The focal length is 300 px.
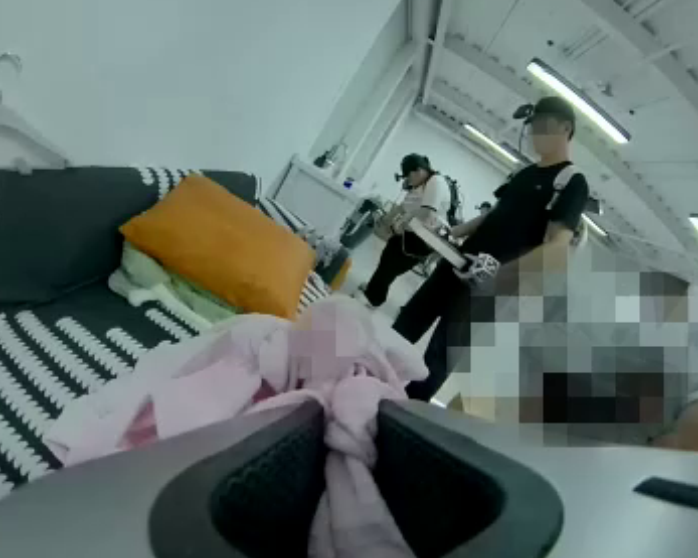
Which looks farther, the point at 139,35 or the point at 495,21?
the point at 495,21

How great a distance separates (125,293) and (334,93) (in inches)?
66.21

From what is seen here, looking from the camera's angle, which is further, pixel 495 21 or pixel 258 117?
pixel 495 21

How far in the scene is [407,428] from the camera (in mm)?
91

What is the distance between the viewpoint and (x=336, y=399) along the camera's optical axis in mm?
108

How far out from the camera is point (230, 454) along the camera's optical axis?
0.067 meters

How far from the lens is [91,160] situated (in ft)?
1.902

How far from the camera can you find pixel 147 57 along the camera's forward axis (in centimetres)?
54.4

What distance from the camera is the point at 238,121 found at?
107.0 cm

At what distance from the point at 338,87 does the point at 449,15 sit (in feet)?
5.884

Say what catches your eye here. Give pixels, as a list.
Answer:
- pink cloth [224,375]

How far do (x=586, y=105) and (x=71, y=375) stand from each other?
11.225 feet

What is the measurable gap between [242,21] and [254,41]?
115mm

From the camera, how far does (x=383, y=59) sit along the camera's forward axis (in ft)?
8.654

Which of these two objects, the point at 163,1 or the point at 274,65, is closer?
the point at 163,1

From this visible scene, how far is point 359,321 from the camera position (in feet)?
0.422

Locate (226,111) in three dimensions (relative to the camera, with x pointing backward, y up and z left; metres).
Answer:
(-0.969, 0.610, 0.451)

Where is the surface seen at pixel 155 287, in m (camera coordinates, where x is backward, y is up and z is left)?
(-0.727, -0.027, 0.514)
